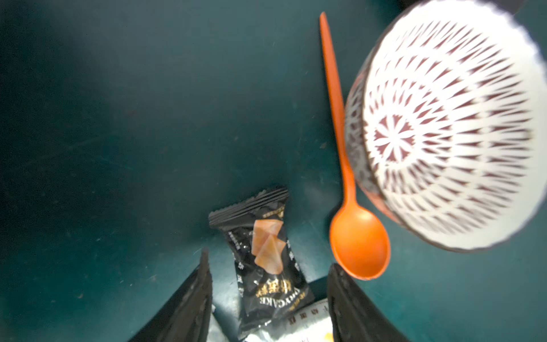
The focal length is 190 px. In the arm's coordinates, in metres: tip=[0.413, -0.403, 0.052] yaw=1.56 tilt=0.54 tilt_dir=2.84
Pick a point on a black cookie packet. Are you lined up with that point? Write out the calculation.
Black cookie packet: at (266, 261)
Where the gripper would land: (264, 253)
Gap right in the picture ≈ 0.001 m
Gap up in the picture ≈ -0.005 m
Picture right, in the arm's axes = (cos(yaw), sin(yaw)) = (cos(1.56), sin(1.56)) = (0.011, 1.000)
Picture up, in the arm's axes = (-sin(yaw), cos(yaw)) = (-1.000, 0.011)
Move = gap right · picture right + gap up · picture up = 0.001 · (0.011, 1.000) + (-0.005) · (-1.000, 0.011) = (0.005, 0.001) m
Goal = tip + move = (0.413, -0.403) + (0.005, 0.001) = (0.418, -0.402) m
Distance to move = √(0.005² + 0.001²) = 0.005 m
Lined up (within 0.02 m)? 0.005 < 0.02, so yes
